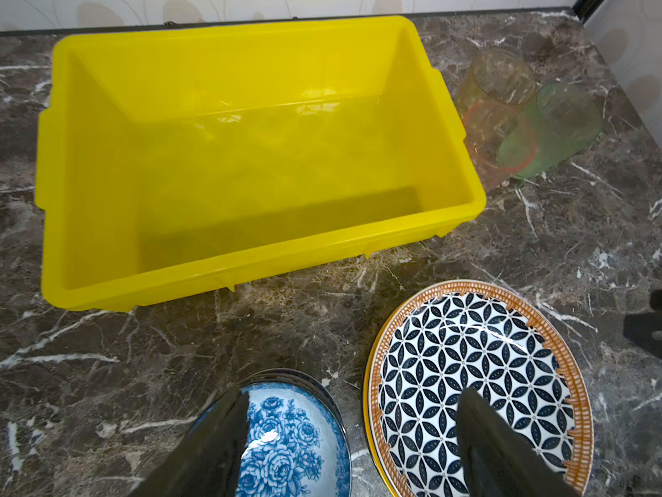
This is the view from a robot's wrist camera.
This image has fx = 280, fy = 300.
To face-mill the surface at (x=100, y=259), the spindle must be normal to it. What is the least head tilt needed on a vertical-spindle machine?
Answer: 90°
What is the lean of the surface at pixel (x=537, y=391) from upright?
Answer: 58°
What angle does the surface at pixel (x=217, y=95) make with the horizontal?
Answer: 86°
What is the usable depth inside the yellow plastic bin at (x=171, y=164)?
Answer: 0.090 metres
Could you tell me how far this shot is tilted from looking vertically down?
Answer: 19°
